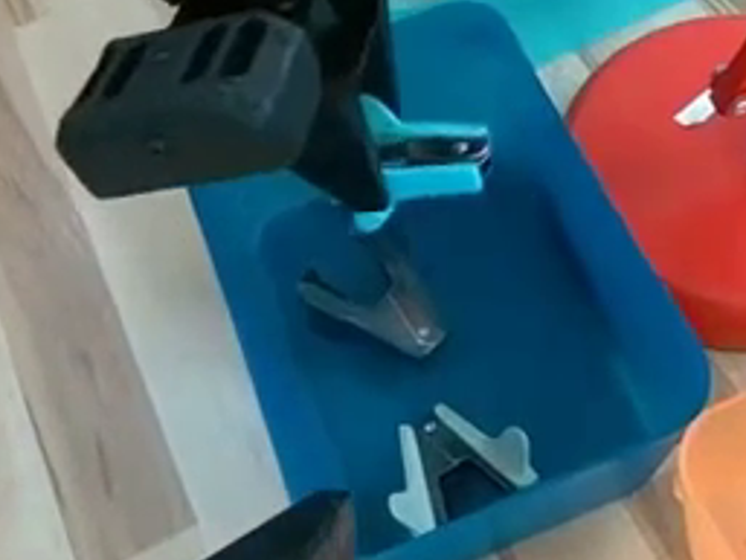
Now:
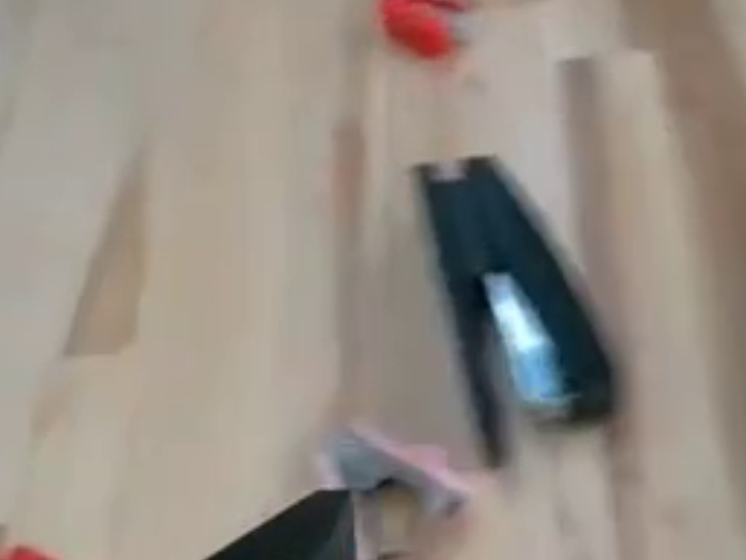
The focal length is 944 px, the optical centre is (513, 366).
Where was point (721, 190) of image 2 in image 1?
[22, 255]
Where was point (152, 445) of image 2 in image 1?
out of view
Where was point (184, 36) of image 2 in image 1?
out of view
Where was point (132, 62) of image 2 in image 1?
out of view
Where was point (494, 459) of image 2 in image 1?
out of view
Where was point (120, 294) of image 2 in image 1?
out of view
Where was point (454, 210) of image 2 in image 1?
out of view
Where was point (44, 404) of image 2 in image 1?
out of view
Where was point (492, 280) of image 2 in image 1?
out of view
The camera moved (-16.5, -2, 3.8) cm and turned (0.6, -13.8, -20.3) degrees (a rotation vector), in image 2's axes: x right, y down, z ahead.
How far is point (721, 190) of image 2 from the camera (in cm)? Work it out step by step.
Match in image 1: (22, 255)
Lens distortion: small
Without the rotation = (22, 255) rotated by (-0.6, 13.8, 20.3) degrees = (339, 161)
Parallax in x = 339 − 721 = -382 px
Pixels from centre = 339 − 513 = -174 px
Depth = (focal length × move right − pixels from centre × move ahead) / parallax = (944 × (-16.5) − (-174) × 3.8) / (-382) = (-15576 − (-661.2)) / (-382) = -14914.8 / (-382) = 39.0 cm
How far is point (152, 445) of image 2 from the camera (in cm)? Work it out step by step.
Match in image 1: out of view, so can't triangulate
Depth by eye ≈ 35.7 cm
